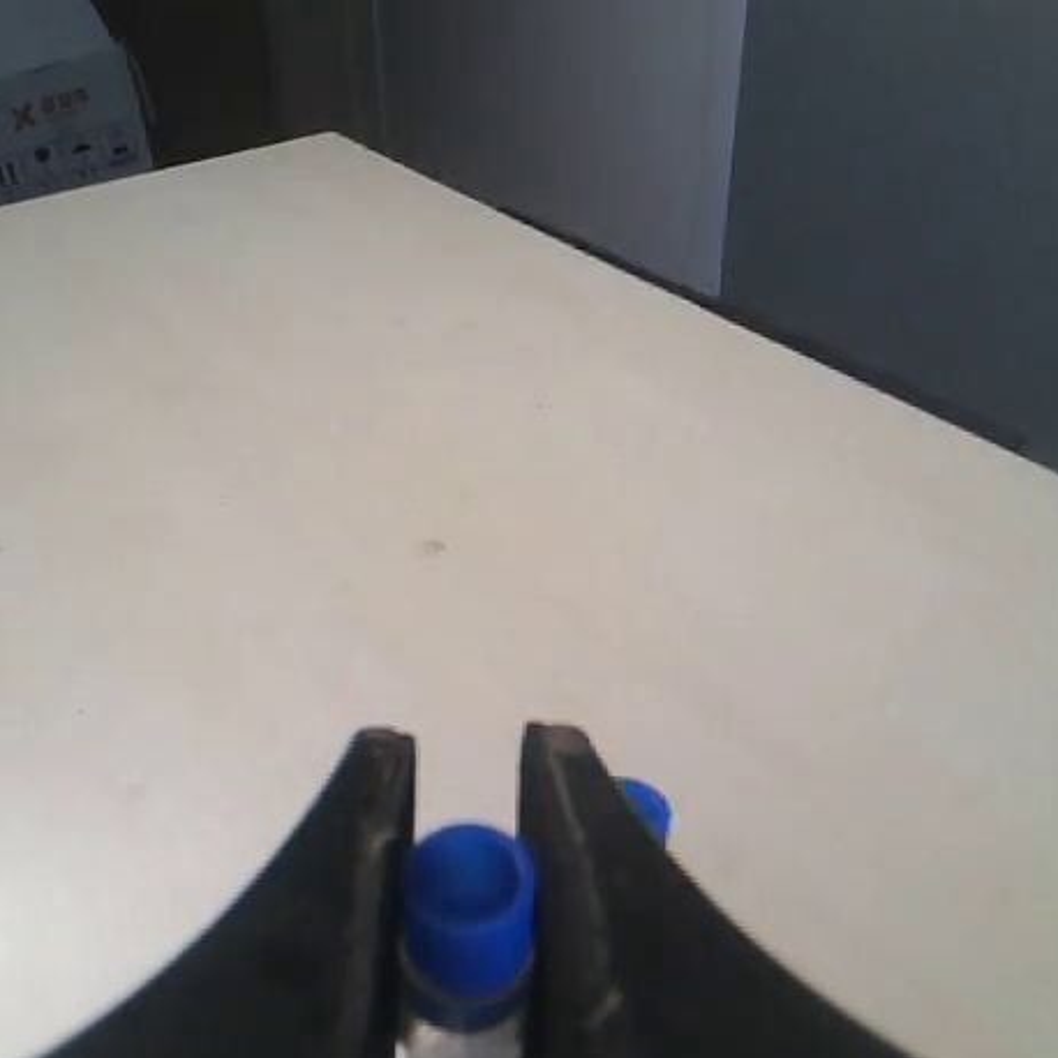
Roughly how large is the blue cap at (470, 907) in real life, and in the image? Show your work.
Actual size ≈ 1.4 cm
Opposite edges: (470, 825), (470, 996)
Apparent size = 996 - 825 = 171 px
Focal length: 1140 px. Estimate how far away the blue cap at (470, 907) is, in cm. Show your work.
Distance = focal length · actual size / apparent size = 1140 · 1.4 / 171 = 9.3 cm
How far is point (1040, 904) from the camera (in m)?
0.256
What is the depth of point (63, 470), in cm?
41.2
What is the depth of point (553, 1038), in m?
0.094
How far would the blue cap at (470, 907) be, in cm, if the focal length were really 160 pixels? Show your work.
Distance = focal length · actual size / apparent size = 160 · 1.4 / 171 = 1.3 cm
